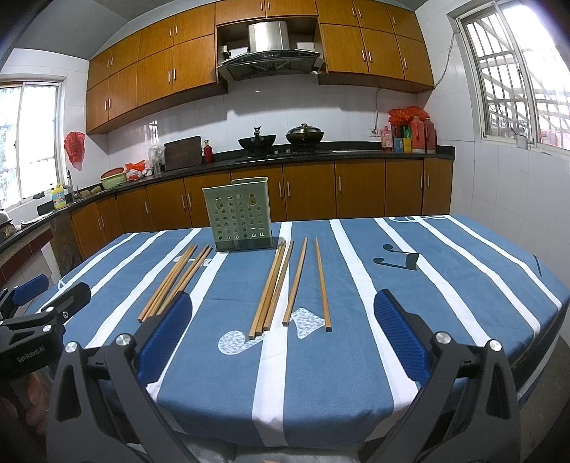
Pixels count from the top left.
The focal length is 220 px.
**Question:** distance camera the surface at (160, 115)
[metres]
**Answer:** 1.82 meters.

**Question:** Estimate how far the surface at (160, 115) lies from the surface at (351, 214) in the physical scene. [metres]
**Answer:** 2.17 meters.

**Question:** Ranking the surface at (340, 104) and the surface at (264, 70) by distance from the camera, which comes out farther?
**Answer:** The surface at (340, 104).

